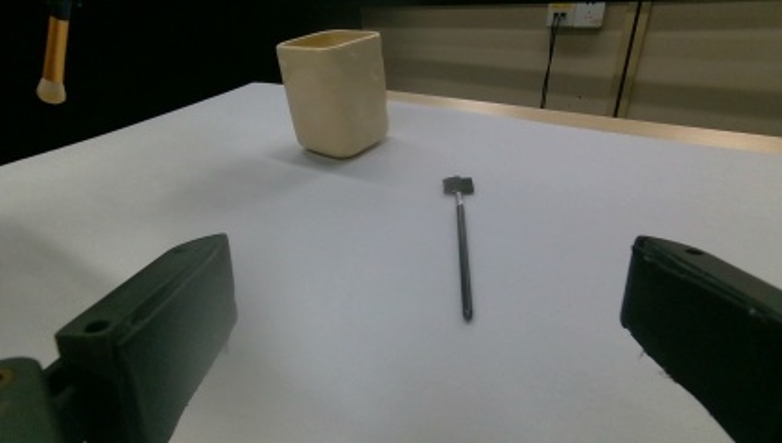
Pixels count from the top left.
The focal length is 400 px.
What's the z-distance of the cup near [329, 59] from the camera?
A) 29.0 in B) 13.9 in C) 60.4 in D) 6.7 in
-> B
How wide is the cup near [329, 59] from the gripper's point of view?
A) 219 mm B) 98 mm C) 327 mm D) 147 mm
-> B
